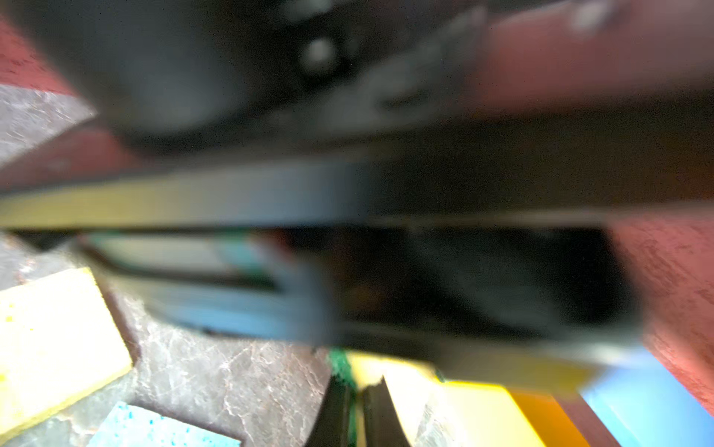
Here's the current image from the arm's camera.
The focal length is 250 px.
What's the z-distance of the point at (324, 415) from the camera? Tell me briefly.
Roughly 6.3 centimeters from the viewpoint.
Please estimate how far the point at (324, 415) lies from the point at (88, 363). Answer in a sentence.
It's about 17.3 centimeters.
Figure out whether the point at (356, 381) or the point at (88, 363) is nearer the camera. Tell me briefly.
the point at (356, 381)
